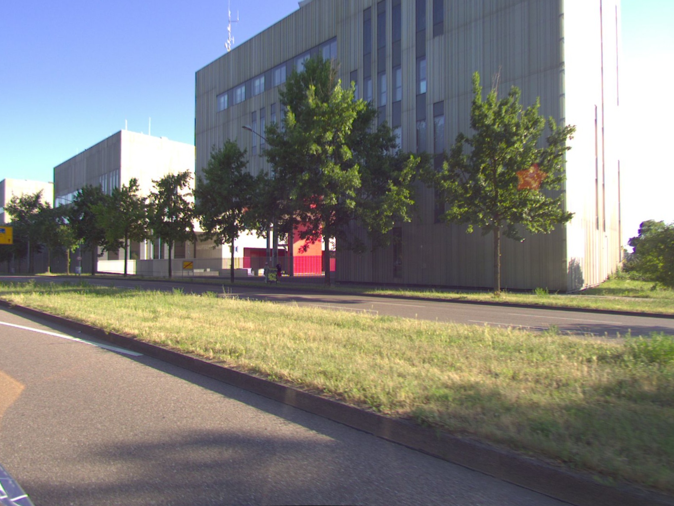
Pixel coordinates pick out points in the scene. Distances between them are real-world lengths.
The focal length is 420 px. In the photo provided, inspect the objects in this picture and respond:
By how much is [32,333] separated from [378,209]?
641 inches

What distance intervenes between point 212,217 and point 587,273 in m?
25.2

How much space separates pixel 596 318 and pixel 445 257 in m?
14.6

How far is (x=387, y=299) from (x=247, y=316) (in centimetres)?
1152

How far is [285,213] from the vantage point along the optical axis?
27.6 metres

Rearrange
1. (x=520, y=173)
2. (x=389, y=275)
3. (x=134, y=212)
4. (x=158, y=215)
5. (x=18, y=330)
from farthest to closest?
(x=134, y=212), (x=158, y=215), (x=389, y=275), (x=520, y=173), (x=18, y=330)

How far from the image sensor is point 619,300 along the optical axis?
60.5 ft

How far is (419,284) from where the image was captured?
28487 mm

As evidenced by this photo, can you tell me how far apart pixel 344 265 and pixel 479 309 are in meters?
17.9

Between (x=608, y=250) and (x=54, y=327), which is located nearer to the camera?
(x=54, y=327)

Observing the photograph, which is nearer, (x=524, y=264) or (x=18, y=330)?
(x=18, y=330)

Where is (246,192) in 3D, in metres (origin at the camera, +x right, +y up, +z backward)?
(-7.24, 4.70, -33.26)

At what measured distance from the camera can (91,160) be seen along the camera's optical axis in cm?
7128

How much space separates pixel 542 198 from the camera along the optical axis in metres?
16.9

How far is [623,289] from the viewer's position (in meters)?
23.8

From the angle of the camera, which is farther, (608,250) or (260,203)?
(608,250)

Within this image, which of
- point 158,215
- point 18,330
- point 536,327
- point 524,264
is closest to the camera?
point 18,330

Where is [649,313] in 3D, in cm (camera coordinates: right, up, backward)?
(986, -186, -1376)

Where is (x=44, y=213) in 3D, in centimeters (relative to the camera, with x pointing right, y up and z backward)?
(-4606, 599, -6407)

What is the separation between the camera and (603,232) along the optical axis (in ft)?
97.7

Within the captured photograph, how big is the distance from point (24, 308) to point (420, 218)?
19278 millimetres

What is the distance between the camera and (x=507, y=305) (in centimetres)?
1665

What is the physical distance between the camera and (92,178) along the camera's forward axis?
233ft
